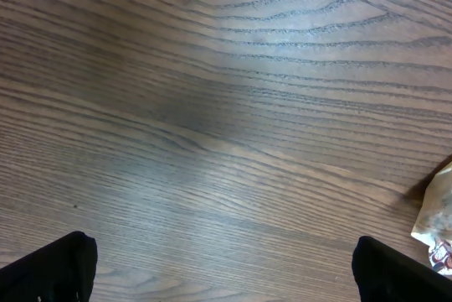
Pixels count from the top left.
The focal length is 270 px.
Query: Which way should I jog the tool to line it up with the packet, left or right?
Result: Right, as far as I can tell.
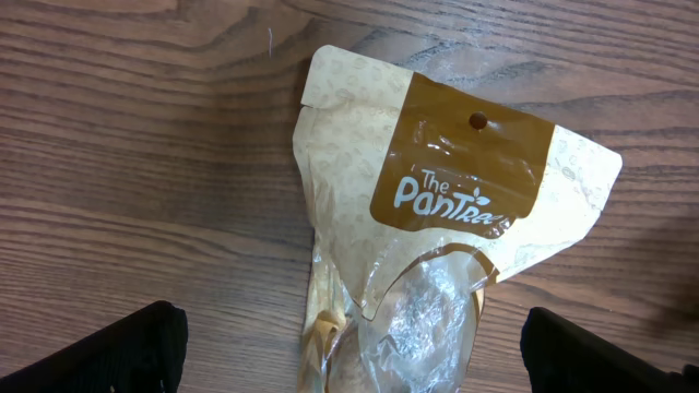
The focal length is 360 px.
Query: Which way should I jog the tool to line it up with the cream snack pouch, left or right?
Result: Right, as far as I can tell.
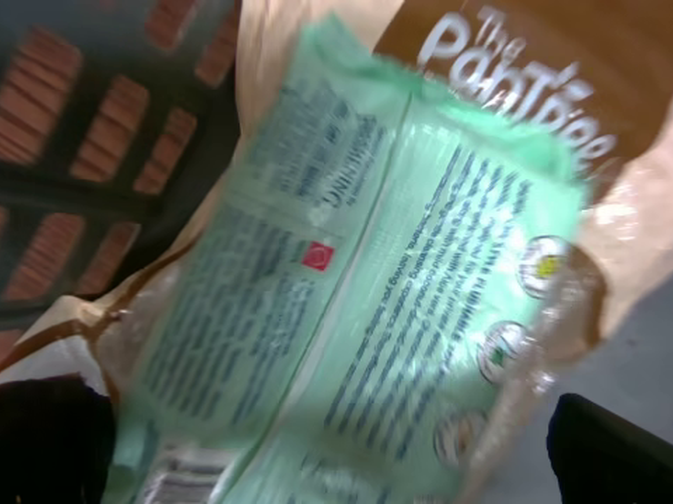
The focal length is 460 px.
Query: Which way should I jog the tool to line it up with the pale green packet at pixel (418, 342), left or right?
Result: Right, as far as I can tell.
